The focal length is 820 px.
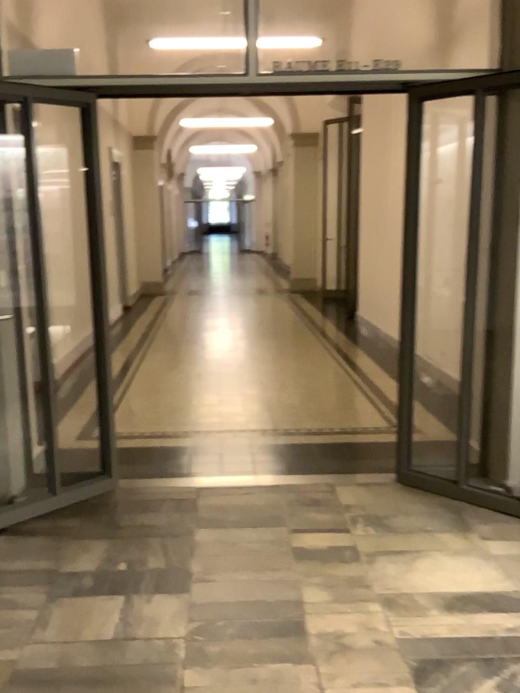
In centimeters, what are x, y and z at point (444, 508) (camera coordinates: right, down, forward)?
(94, 82, 415)

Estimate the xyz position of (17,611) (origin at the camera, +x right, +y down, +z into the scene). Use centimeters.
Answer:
(-93, 102, 309)

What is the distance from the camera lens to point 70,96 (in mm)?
4093

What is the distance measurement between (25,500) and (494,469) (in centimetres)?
250

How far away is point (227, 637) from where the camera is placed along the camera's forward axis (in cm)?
289

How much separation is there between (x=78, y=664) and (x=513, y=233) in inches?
116

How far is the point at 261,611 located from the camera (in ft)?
10.1

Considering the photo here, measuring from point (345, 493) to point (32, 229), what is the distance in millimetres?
2102

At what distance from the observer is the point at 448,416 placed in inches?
192

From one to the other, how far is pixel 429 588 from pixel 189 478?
5.58 ft

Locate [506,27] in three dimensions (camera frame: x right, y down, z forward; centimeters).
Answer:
(122, -158, 418)

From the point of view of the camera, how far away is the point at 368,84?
433cm

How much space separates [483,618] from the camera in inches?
119

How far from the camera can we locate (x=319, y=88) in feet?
14.3

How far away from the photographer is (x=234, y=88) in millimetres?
4351

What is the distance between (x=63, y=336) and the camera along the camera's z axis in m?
4.68
